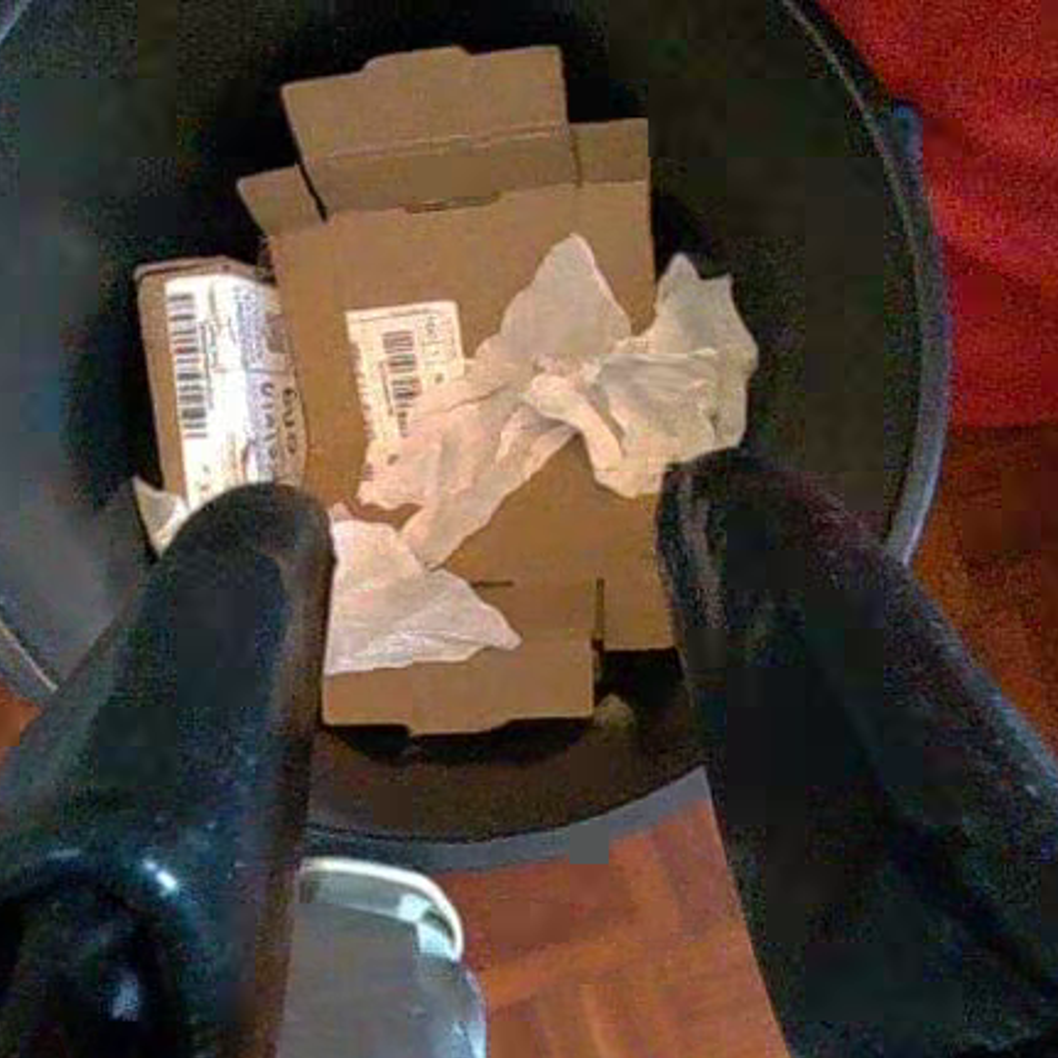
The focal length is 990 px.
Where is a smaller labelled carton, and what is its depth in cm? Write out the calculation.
Pixel: (224, 379)
Edges: (151, 388), (294, 367)
Apparent size = √((294 − 151)² + (388 − 367)²) = 145 px
Physical size ≈ 5.6 cm
Distance from the camera = focal length × physical size / apparent size = 990 × 5.6 / 145 = 38.2 cm
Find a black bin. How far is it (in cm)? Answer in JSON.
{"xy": [860, 222], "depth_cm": 30.5}
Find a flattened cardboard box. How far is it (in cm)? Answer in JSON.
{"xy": [445, 273], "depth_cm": 38.7}
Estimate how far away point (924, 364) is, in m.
0.289
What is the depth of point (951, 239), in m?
0.333
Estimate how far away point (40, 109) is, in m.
0.288
